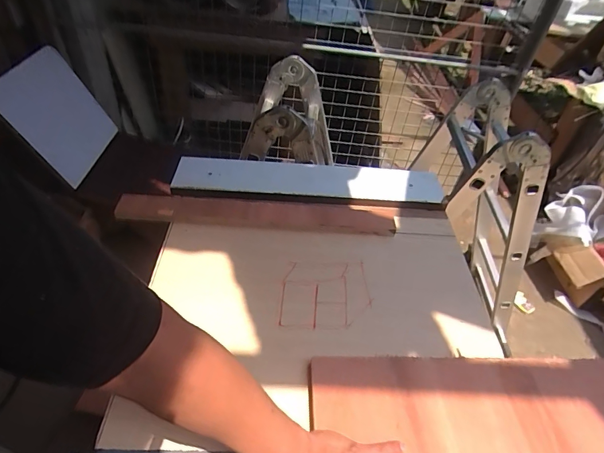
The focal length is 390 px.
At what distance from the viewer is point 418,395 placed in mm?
530

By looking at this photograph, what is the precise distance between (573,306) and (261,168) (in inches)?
66.25

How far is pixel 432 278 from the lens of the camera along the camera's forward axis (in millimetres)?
707

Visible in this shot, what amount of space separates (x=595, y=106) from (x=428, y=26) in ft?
3.27

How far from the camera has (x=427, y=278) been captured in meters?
0.70

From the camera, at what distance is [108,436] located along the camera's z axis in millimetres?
483

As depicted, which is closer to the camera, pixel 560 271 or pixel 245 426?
pixel 245 426

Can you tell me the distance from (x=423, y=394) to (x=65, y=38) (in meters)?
1.89

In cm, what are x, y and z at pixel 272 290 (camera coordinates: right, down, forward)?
(-5.1, 11.0, 66.6)

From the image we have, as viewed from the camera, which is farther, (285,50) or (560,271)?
(560,271)

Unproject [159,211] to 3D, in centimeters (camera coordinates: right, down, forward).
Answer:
(-28.8, -3.1, 78.2)

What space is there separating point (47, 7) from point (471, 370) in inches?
75.89

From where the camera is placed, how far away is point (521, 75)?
1645 mm

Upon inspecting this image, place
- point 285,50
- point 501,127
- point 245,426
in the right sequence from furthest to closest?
point 285,50 → point 501,127 → point 245,426

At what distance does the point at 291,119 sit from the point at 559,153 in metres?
1.81

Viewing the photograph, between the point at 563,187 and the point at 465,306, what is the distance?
6.067ft

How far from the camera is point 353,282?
0.70 m

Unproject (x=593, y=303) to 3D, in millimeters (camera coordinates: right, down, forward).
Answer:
(1287, 337, 1712)

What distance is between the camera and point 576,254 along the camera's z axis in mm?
1721

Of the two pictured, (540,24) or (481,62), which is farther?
(481,62)

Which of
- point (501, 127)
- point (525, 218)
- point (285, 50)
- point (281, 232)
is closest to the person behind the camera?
point (281, 232)

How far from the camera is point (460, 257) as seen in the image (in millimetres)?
754

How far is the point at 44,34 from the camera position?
1.59 metres
